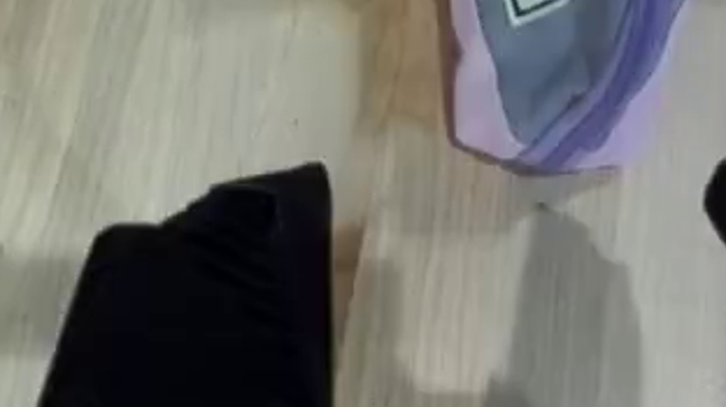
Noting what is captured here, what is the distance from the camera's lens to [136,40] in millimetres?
294

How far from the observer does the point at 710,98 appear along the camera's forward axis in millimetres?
333

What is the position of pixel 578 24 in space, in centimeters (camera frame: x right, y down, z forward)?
(6.5, -5.5, 25.7)

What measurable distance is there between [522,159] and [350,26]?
0.262 feet

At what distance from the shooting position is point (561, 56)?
0.862 ft

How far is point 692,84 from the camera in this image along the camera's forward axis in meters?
0.332

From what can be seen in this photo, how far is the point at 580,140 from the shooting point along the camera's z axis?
0.275m

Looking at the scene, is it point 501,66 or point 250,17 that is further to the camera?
point 250,17

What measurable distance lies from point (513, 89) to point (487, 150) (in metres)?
0.030

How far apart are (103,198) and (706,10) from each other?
243 millimetres

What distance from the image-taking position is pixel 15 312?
274 millimetres

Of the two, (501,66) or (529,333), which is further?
(529,333)

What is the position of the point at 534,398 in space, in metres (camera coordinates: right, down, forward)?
(0.059, 0.067, 0.302)

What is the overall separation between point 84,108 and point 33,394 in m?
0.095

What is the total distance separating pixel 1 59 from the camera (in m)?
0.285

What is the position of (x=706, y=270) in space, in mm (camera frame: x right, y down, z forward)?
(126, 24, 321)

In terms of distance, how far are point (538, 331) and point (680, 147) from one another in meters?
0.091

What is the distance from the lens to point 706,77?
0.334 meters

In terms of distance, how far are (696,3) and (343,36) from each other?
0.145 m

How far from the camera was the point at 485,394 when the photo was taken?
0.299 metres
